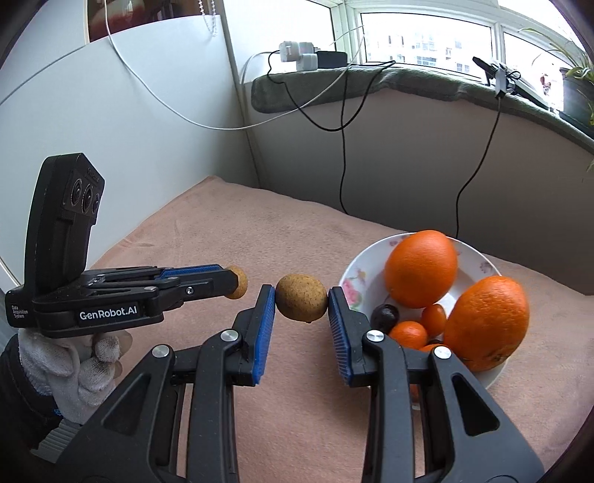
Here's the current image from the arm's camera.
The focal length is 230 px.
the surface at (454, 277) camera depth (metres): 0.161
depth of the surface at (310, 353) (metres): 0.183
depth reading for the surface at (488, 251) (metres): 0.327
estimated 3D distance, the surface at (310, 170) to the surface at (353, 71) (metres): 0.231
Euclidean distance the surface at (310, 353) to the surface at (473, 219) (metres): 0.352
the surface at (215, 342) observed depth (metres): 0.072
